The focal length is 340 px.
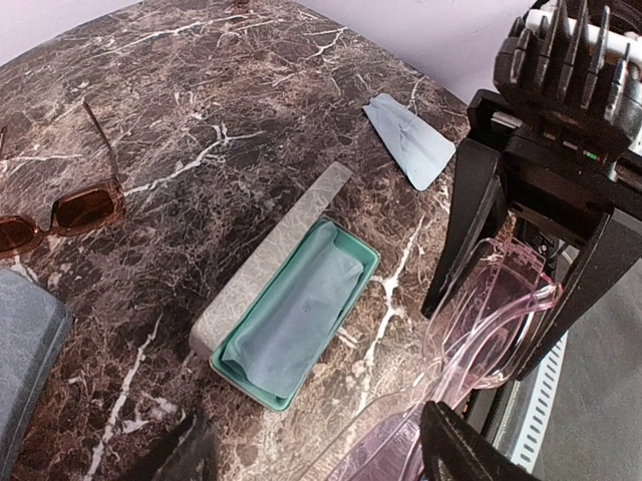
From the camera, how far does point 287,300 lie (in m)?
0.256

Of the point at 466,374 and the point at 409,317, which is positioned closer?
the point at 466,374

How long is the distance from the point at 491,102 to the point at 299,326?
0.200 meters

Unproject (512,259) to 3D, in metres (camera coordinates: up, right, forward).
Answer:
(-0.007, 0.083, 0.127)

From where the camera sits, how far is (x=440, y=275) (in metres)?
0.139

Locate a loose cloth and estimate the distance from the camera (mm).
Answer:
(409, 140), 419 mm

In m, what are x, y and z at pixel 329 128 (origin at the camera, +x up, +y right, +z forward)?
(0.133, 0.020, 0.390)

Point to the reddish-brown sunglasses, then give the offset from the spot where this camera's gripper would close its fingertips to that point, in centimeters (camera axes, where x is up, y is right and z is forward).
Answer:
[75,212], offset (7.7, -19.1, 13.7)

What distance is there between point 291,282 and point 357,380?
0.310ft

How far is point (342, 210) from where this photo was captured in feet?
1.097

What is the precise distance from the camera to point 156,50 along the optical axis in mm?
389

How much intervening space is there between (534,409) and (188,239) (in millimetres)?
377

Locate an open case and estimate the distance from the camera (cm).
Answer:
(276, 256), 19.6 cm

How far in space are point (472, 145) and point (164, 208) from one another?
0.250 metres

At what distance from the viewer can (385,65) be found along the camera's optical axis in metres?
0.516

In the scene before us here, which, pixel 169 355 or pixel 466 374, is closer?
pixel 466 374

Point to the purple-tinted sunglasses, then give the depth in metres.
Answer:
(503, 291), 0.125 metres

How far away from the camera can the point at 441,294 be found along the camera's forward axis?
13.8 centimetres

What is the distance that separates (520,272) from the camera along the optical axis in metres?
0.124

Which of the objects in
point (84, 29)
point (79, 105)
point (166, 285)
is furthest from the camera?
point (84, 29)

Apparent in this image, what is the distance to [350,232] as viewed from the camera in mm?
302

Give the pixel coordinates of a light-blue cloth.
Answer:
(296,316)

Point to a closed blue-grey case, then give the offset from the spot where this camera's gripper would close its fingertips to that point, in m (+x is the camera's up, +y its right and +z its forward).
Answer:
(25, 351), offset (-0.018, -0.192, 0.071)
